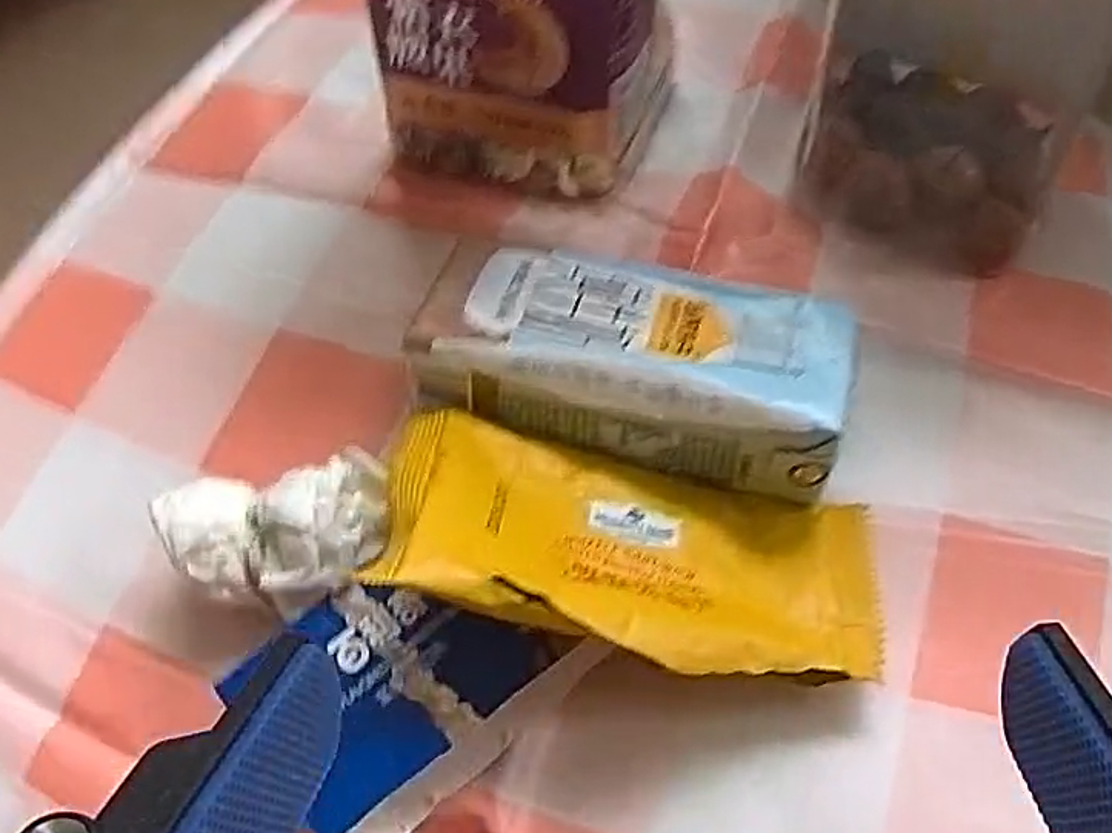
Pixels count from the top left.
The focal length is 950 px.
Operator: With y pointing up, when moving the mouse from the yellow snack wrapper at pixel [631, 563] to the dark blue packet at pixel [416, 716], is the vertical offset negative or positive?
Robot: negative
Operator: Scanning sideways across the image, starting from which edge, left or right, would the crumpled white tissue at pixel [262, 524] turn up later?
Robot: right
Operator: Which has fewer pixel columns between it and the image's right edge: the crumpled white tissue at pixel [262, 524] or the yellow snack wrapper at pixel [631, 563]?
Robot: the yellow snack wrapper
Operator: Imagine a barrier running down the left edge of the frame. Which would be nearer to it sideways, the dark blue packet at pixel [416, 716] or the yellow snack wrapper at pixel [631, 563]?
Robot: the dark blue packet
